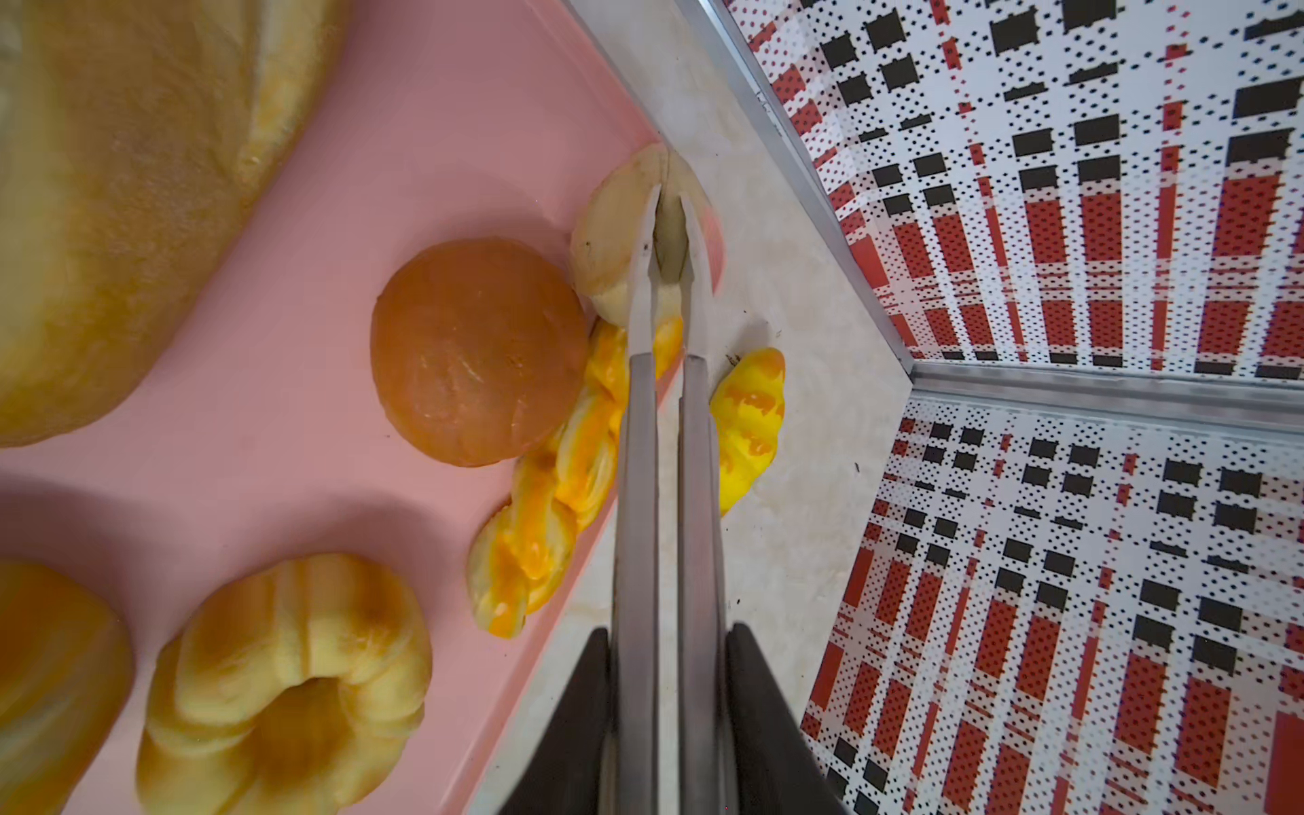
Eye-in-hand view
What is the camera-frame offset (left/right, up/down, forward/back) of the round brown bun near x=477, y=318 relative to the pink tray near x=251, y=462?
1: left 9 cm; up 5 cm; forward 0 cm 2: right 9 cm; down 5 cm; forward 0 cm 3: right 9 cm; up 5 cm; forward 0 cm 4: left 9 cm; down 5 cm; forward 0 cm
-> 3
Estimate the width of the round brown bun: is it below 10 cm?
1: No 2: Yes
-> 2
